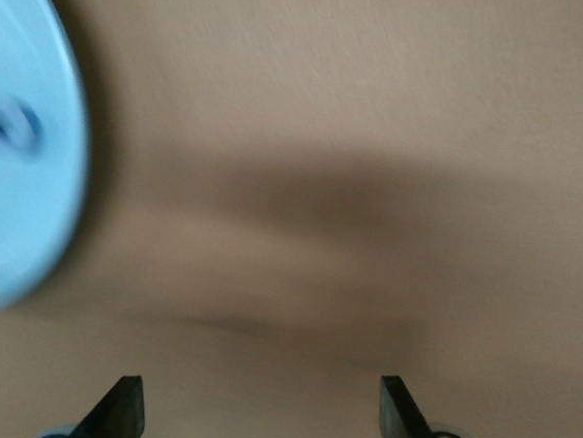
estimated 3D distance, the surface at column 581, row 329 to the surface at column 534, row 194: 7.1cm
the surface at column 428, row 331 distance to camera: 19.5cm
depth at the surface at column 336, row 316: 19.8cm
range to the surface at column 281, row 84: 17.3cm
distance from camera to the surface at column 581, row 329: 18.7cm
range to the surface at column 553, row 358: 19.2cm
